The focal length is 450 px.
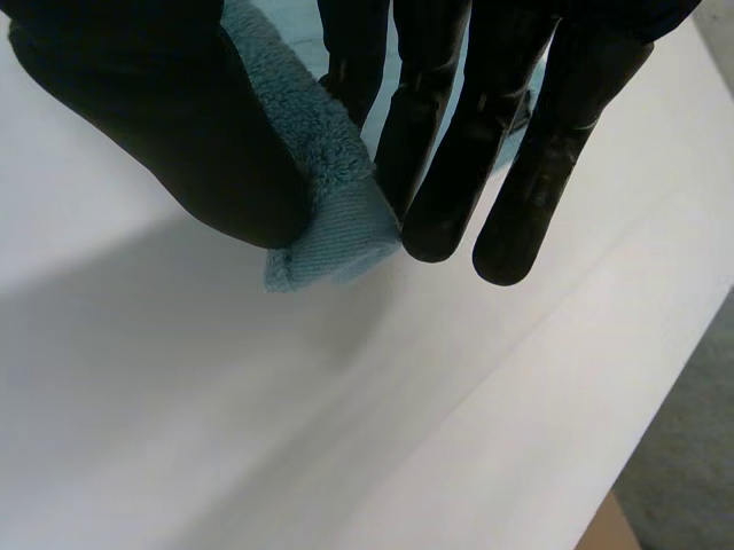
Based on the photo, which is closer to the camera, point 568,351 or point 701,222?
point 568,351

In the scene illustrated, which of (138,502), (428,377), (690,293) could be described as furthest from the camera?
(690,293)

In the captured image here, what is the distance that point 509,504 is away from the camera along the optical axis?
10.07 inches

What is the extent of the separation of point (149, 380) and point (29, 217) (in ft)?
0.239

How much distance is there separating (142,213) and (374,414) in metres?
0.138

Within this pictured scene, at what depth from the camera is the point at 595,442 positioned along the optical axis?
1.003 feet

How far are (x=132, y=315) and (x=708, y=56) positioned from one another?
2.338 feet

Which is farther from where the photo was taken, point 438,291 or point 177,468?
point 438,291

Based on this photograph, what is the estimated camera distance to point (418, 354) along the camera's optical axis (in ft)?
0.787

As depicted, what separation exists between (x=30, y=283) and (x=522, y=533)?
0.274m

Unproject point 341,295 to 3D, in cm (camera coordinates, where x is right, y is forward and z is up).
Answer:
(-1.1, 22.0, -1.2)

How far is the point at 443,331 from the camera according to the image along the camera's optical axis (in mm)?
251

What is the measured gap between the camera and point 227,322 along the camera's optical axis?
189 millimetres

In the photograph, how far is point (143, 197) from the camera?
0.179 metres

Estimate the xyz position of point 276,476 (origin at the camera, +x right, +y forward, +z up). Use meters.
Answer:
(-0.036, 0.191, -0.087)

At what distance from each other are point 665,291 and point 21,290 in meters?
0.456

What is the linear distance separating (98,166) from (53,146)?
1.6 centimetres

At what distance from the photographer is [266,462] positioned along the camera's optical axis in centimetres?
19.0

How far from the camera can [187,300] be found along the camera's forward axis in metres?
0.182

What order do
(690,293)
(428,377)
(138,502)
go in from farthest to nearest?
(690,293) > (428,377) > (138,502)

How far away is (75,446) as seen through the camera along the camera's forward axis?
15.7 centimetres

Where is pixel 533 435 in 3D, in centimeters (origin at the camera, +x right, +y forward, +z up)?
(10.5, 27.6, -10.1)
